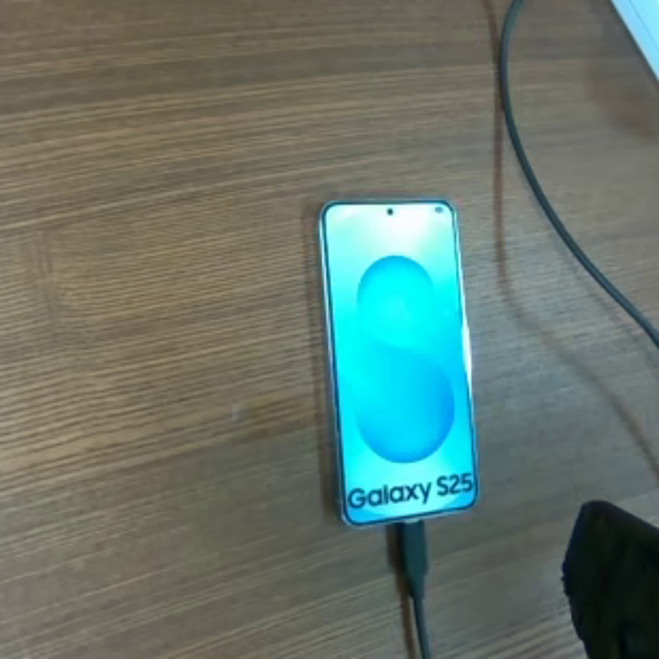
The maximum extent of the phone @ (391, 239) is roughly 6 inches.
